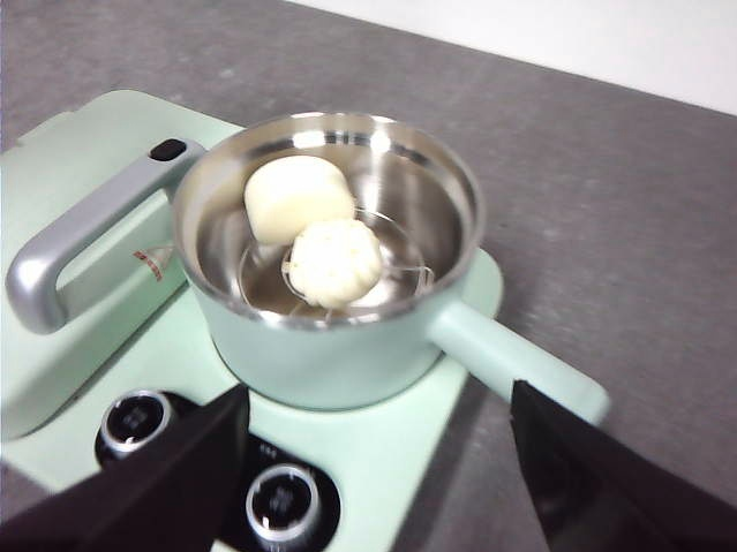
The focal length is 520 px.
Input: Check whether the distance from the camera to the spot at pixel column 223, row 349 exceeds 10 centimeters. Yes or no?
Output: yes
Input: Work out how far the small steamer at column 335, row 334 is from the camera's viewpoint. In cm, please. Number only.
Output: 22.7
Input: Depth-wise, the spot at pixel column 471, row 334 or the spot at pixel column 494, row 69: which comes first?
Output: spot at pixel column 471, row 334
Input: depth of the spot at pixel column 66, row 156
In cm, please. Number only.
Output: 37.2
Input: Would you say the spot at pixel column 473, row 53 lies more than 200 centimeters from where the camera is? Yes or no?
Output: no
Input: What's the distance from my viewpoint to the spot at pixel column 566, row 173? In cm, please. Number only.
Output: 51.4
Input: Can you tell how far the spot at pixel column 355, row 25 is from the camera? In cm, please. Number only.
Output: 70.8
